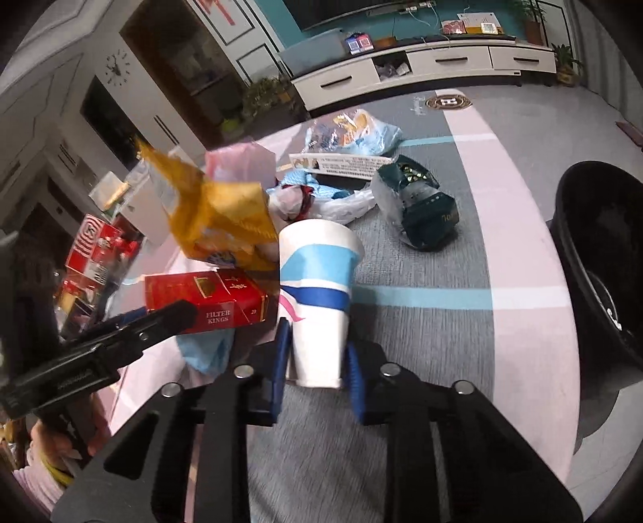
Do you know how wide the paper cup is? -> Roughly 1.4 inches.
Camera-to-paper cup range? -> Roughly 4.8 inches.
